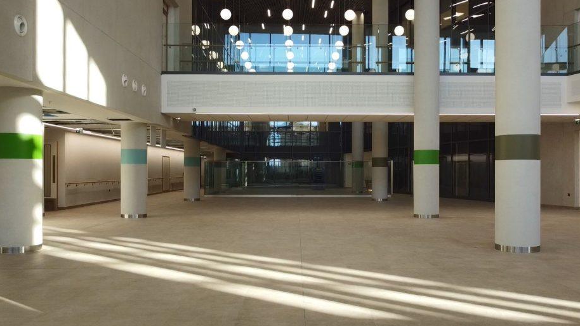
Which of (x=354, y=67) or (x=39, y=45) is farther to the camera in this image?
(x=354, y=67)

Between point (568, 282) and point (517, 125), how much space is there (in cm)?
368

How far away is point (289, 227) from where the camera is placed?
1425cm

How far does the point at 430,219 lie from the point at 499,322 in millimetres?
11366

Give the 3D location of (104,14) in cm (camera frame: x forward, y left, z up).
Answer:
(1278, 474, 378)

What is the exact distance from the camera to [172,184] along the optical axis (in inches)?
1558

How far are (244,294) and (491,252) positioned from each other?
221 inches

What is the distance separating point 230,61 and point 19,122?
984 centimetres

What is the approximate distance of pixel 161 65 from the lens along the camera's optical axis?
18340mm

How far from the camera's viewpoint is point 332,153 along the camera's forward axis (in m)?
45.7

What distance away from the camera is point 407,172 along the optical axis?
32949mm

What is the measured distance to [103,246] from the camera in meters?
10.8

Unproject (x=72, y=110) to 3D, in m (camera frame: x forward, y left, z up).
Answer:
(13.81, 6.01, 1.44)

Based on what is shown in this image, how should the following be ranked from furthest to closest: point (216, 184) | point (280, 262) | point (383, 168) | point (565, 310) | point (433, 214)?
point (216, 184) → point (383, 168) → point (433, 214) → point (280, 262) → point (565, 310)

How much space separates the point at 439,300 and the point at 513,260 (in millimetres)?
3427

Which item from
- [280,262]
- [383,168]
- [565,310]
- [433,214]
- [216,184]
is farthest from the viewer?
[216,184]

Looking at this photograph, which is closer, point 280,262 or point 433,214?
point 280,262

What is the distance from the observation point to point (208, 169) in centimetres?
3099

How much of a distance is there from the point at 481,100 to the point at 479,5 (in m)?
10.1

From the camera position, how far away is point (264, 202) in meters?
26.2

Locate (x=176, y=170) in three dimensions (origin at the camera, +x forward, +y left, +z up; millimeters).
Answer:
(41267, 9396, -662)

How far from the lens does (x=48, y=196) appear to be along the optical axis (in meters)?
20.6

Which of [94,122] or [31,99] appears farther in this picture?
[94,122]
